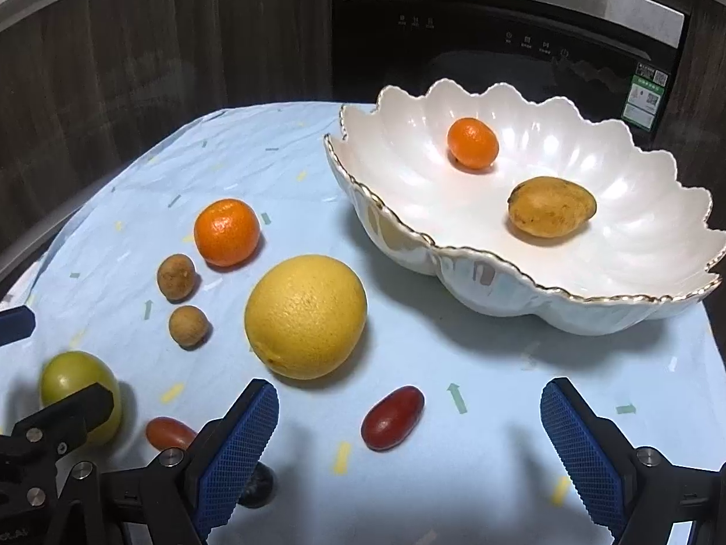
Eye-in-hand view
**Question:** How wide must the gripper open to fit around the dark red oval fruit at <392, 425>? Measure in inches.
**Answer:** 0.8in wide.

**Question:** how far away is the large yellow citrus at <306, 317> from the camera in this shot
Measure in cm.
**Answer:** Maybe 13.6cm.

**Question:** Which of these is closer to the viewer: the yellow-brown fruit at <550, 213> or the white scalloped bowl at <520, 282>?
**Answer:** The white scalloped bowl, by the look of it.

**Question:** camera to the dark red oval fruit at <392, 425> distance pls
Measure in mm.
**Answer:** About 139mm.

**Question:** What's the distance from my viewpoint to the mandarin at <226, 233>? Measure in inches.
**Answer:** Close to 7.7in.

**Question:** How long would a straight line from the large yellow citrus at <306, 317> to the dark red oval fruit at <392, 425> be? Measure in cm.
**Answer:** About 5.6cm.

